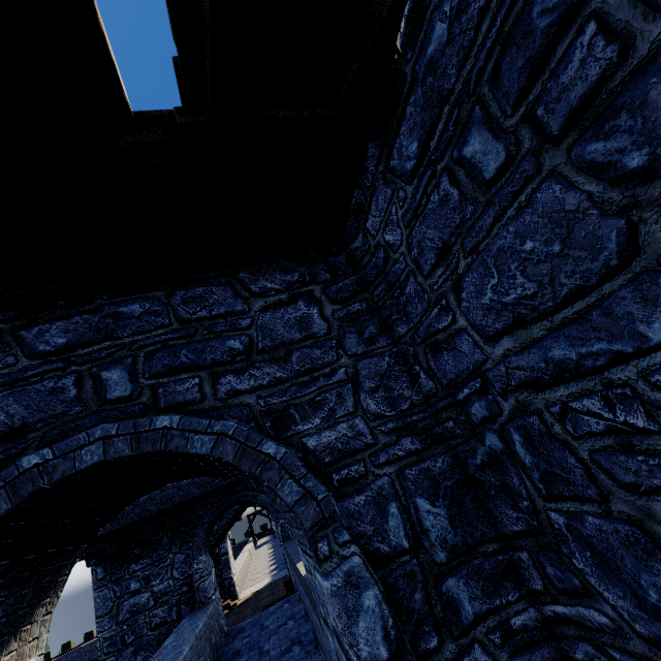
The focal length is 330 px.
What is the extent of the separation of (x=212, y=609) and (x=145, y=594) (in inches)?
108

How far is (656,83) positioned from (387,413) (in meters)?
2.80

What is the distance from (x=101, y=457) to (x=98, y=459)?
0.02 metres

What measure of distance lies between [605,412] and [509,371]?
621 millimetres

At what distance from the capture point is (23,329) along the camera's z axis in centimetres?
311

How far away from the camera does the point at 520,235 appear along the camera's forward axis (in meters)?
2.05

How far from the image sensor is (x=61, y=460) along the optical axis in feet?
8.46

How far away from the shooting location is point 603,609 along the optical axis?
2209mm

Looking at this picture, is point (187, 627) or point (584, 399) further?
point (187, 627)

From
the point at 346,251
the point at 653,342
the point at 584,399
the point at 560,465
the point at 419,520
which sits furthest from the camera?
the point at 346,251

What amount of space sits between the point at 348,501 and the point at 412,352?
60.5 inches

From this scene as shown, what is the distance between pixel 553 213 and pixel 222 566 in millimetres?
22450

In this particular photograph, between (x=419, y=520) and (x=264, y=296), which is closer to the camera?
(x=419, y=520)

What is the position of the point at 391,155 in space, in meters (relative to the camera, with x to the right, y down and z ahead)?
(0.56, -1.58, 2.99)

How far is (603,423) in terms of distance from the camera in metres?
1.88

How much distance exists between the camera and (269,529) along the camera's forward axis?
199 ft

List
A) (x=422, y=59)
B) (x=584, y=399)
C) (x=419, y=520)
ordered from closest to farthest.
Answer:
(x=584, y=399), (x=422, y=59), (x=419, y=520)

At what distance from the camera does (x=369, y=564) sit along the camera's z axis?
8.66 ft

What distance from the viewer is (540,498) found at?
2453 mm

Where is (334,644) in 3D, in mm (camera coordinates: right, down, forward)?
(35, 3026, 3180)

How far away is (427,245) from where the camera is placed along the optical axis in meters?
2.87

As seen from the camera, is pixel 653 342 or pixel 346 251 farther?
pixel 346 251

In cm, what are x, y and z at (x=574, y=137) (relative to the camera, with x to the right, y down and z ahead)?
(121, -96, 164)
